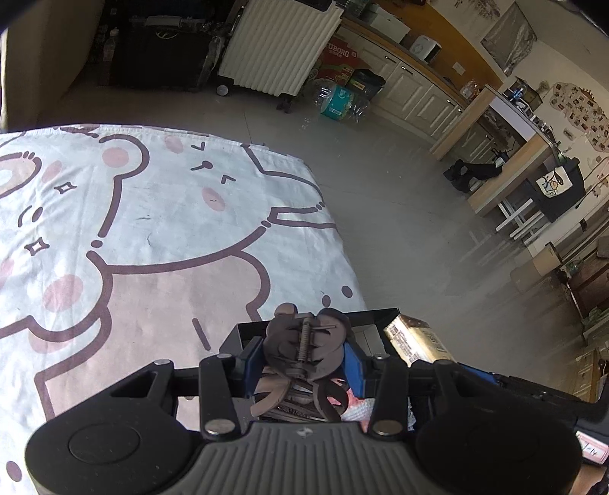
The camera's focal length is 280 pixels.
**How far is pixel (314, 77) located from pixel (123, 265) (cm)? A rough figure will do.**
140 cm

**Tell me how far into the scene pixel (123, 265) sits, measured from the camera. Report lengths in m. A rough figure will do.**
0.27 m

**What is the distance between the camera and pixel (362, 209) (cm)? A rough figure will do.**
89 cm

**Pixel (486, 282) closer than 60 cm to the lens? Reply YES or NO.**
NO

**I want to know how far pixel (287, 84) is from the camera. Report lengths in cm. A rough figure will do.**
96 cm

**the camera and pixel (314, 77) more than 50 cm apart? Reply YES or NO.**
YES

